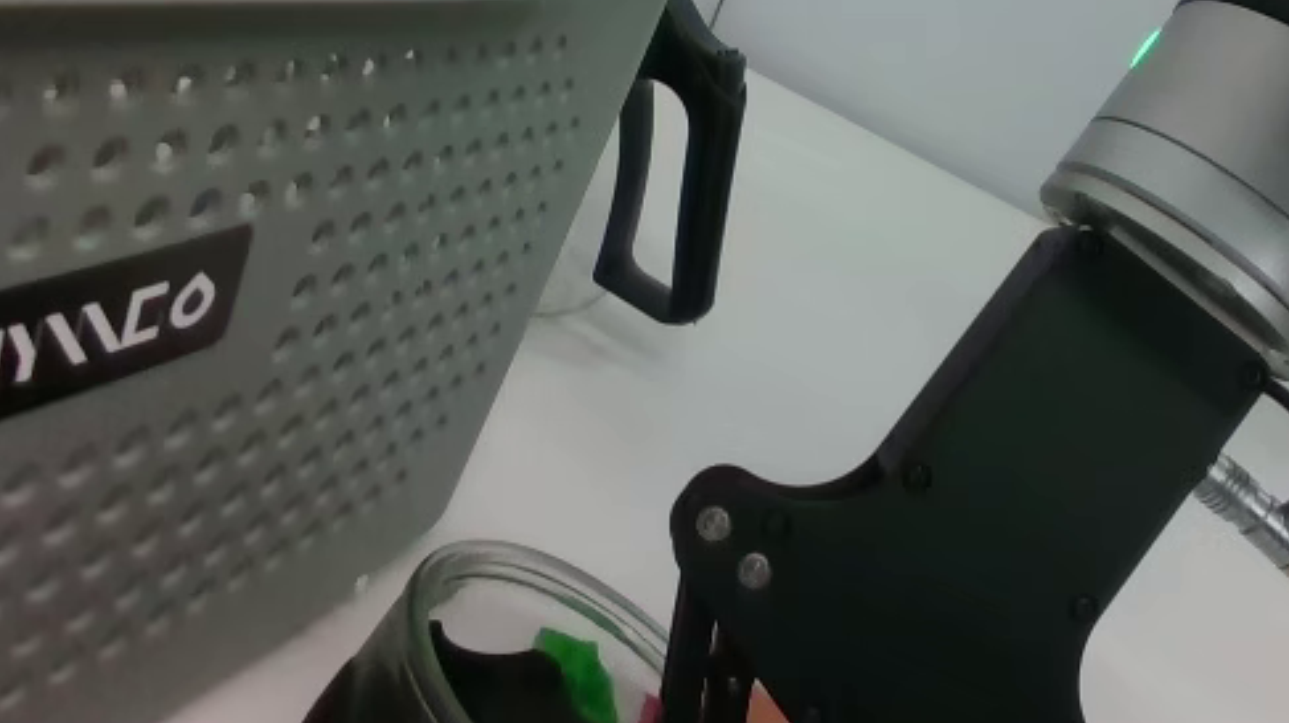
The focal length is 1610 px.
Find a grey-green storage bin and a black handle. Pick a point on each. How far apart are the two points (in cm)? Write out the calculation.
Grey-green storage bin: pixel (297, 144), depth ≈ 24.9 cm
Black handle: pixel (686, 62), depth ≈ 50.1 cm
Offset in the image plane ≈ 4.9 cm
Depth offset = 50.1 − 24.9 = 25.2 cm
Straight-line distance = √(offset in the image plane² + depth offset²) = √(4.9² + 25.2²) = 25.7 cm
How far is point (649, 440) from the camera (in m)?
0.492
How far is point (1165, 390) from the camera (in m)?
0.283
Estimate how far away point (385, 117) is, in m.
0.268
